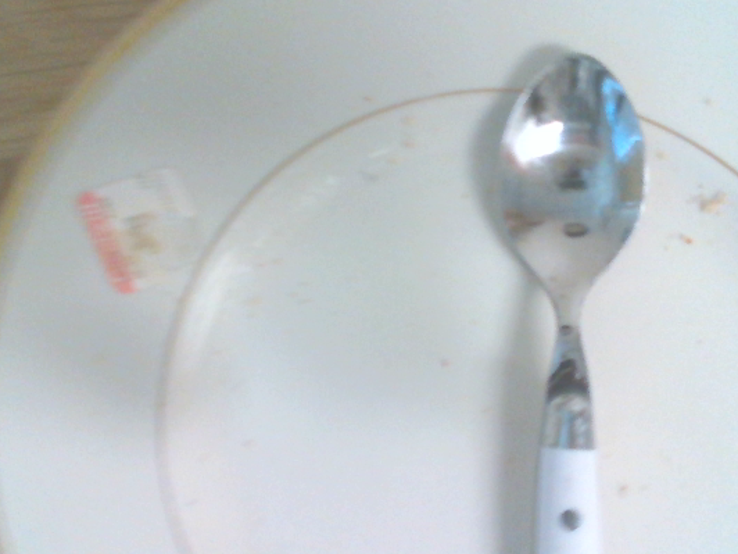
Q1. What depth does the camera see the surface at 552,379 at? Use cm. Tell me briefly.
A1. Estimated at 21 centimeters.

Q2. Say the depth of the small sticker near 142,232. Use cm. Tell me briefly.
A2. About 22 centimeters from the camera.

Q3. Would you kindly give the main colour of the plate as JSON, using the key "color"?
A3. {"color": "white"}

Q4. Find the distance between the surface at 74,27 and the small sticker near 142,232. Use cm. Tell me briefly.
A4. They're about 6 centimeters apart.

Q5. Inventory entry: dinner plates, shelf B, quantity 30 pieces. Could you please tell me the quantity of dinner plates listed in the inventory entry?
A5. The entry lists 30 pieces.

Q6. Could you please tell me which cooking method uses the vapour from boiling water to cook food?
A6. Steaming

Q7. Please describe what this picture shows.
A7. A spoon rests on a pale plate scattered with crumbs, with a small red and white sticker or label towards the left.

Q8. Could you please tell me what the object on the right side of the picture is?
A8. It is a metal spoon with a white handle.

